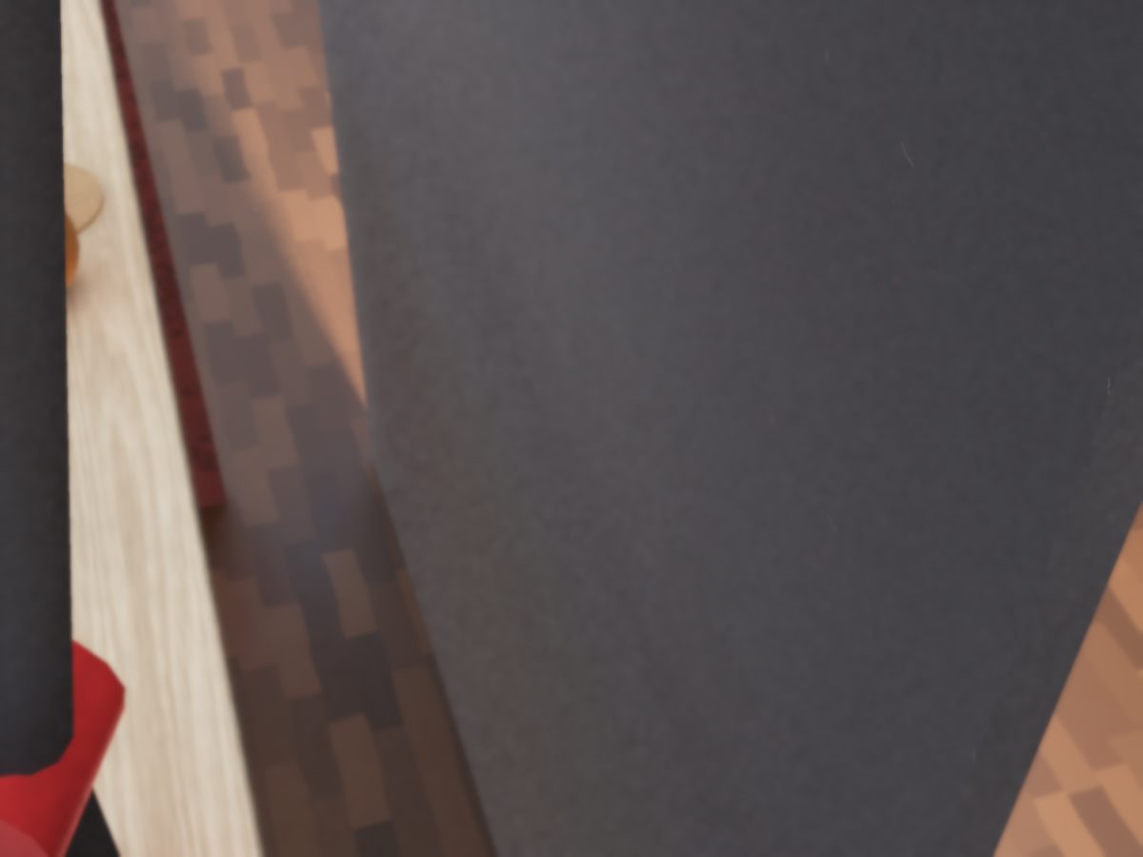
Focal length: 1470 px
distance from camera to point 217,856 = 62.4 cm
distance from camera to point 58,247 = 30.4 cm
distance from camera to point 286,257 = 208.7 cm
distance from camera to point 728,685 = 57.9 cm
